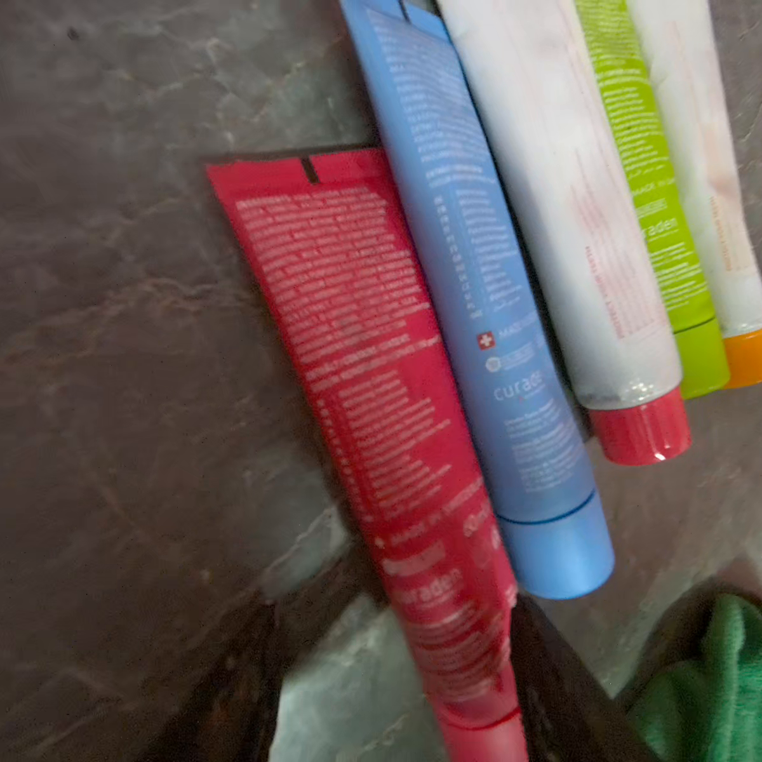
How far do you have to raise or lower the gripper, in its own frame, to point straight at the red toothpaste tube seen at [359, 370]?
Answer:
Move the gripper 4.7 cm up.
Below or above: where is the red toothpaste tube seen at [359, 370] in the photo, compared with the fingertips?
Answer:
The red toothpaste tube seen at [359, 370] appears above the fingertips in the photo.
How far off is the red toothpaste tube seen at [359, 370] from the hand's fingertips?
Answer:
The gap is 5.3 cm.
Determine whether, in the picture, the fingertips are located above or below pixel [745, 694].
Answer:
The fingertips appear above pixel [745, 694] in the picture.
